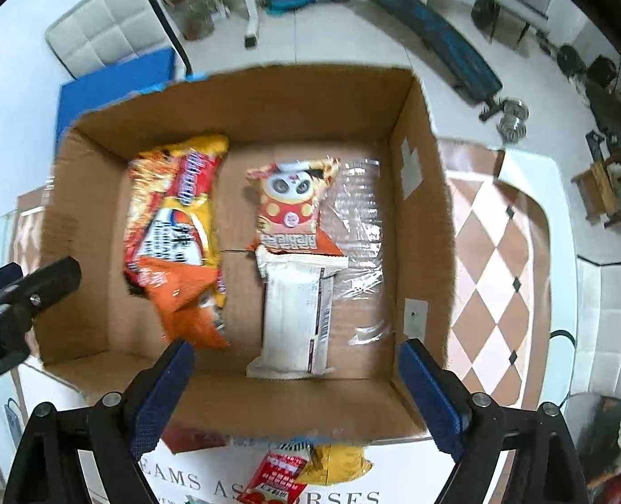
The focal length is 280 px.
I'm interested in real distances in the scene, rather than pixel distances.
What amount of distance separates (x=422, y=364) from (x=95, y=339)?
1.053ft

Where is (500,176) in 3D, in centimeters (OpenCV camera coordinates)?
(21.6, -8.7, 25.1)

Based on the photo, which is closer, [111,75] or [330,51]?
[111,75]

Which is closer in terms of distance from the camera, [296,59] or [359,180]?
[359,180]

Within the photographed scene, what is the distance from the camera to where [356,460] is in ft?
0.657

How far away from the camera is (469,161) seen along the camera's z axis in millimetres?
267

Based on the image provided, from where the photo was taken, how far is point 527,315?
9.43 inches

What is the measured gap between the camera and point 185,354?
0.090 meters

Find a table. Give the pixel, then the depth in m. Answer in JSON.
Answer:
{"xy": [499, 248], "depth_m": 0.252}

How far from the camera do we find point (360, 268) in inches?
9.81

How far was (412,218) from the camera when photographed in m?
0.204

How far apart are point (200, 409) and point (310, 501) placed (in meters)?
0.201

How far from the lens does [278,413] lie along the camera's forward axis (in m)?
0.166

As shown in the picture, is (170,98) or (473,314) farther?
(473,314)

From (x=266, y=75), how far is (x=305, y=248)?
0.141 m

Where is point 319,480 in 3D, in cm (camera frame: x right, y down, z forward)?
(1.3, 22.5, 20.3)

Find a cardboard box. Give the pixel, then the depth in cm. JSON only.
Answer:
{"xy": [420, 230], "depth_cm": 18.8}

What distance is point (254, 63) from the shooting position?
46.59 inches

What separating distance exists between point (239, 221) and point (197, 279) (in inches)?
2.84

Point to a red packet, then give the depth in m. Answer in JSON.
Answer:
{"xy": [274, 477], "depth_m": 0.222}

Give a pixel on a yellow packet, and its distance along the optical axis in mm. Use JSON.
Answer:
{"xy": [337, 463], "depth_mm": 199}
